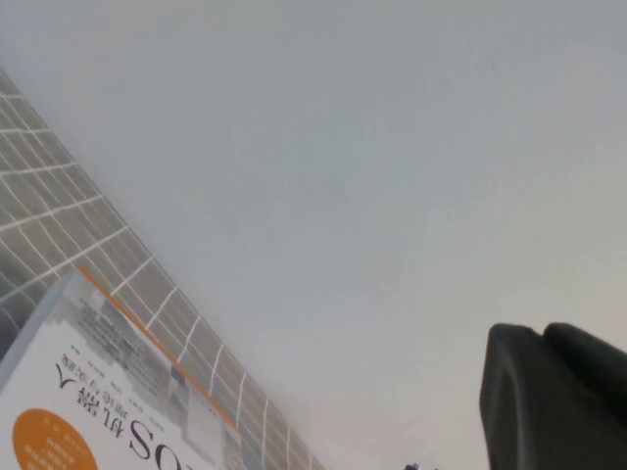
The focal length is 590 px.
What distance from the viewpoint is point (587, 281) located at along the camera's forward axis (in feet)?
2.64

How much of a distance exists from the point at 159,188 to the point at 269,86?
0.670 feet

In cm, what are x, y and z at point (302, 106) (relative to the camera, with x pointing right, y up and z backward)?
(-1.7, 17.3, -76.6)

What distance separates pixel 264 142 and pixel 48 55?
30.0 cm

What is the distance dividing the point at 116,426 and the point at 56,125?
0.56 metres

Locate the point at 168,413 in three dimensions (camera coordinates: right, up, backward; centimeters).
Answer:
(-10.5, -12.4, -42.9)

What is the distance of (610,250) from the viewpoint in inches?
31.20

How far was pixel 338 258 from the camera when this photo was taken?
816 millimetres

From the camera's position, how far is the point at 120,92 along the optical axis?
2.570 feet

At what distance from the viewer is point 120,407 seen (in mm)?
378

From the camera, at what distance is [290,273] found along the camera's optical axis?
0.83 meters

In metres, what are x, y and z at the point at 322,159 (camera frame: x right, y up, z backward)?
(0.010, 0.108, -0.782)

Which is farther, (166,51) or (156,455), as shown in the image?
(166,51)

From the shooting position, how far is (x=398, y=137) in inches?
30.20

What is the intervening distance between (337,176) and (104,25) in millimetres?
352

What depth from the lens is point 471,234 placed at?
0.80m

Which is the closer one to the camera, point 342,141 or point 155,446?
point 155,446

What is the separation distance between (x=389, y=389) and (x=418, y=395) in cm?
4.3

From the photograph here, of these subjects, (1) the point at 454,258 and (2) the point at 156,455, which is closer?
(2) the point at 156,455

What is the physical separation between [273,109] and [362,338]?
1.116 feet

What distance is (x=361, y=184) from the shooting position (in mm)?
787
